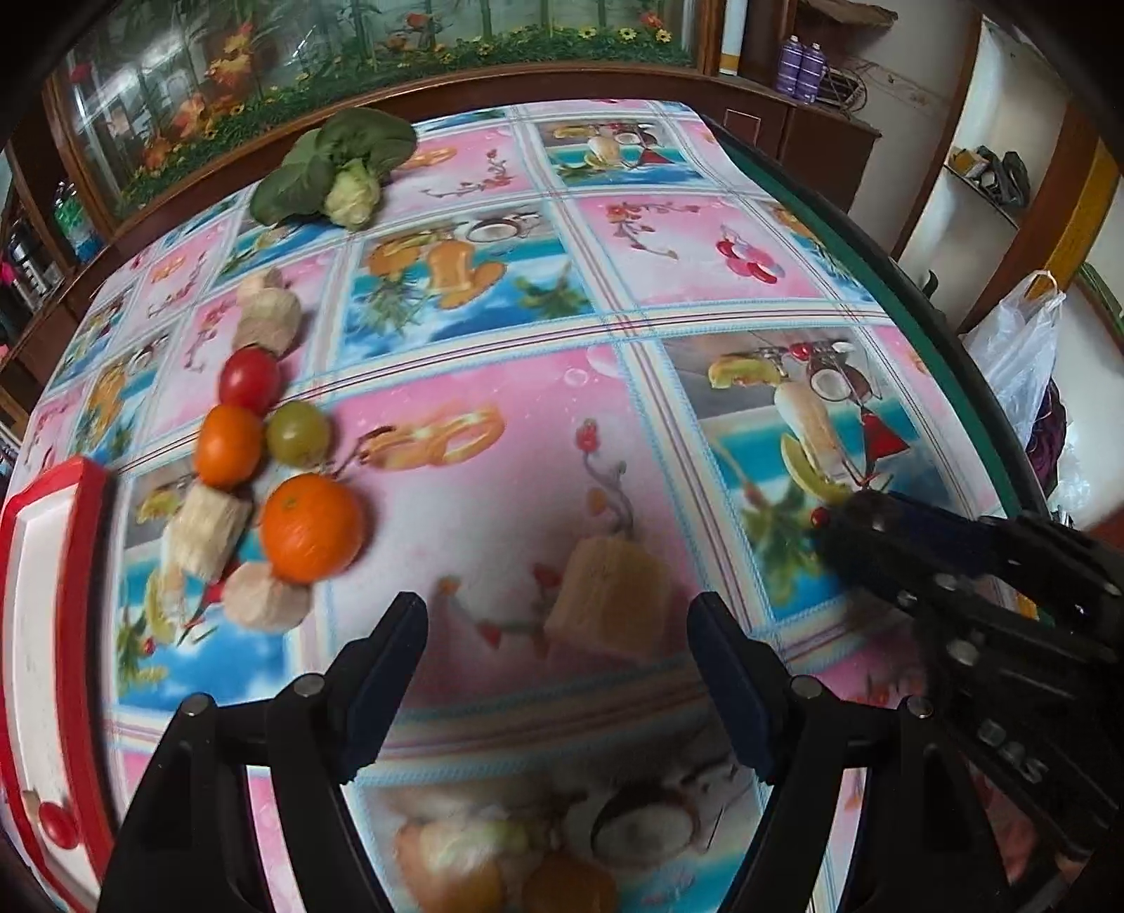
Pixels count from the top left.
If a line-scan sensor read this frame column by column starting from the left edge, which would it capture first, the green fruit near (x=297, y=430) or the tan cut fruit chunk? the green fruit
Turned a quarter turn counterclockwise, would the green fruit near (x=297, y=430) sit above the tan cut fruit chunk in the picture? no
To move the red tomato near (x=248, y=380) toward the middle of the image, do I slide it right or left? right
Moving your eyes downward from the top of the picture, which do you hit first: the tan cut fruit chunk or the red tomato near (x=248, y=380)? the red tomato
